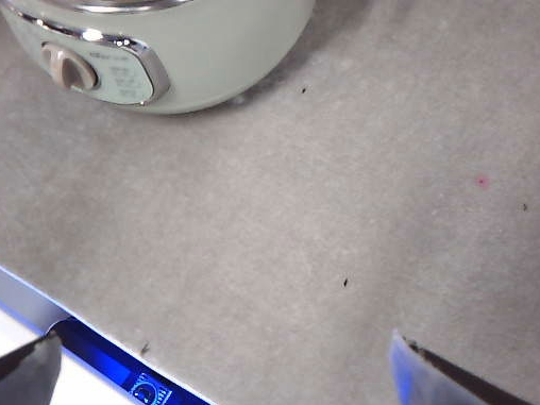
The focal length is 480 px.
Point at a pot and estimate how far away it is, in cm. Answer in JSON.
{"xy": [206, 52], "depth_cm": 32.0}
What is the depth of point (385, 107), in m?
0.394
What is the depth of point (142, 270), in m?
0.381
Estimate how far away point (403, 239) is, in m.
0.369
